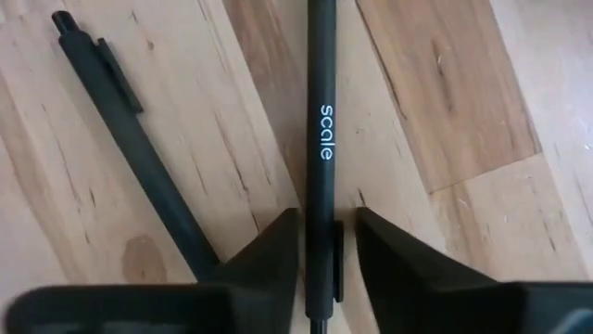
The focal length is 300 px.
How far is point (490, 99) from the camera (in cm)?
7.8
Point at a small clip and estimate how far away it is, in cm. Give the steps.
Location: (106, 54)
Edge pixels: (98, 39), (139, 112)
Size in the image = sqrt((139 - 98)^2 + (112 - 39)^2) = 84 px
Real size: about 2.2 cm
Depth = focal length * real size / size in the image = 300 * 2.2 / 84 = 7.9 cm
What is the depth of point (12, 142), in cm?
8.3
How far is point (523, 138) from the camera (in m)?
0.079
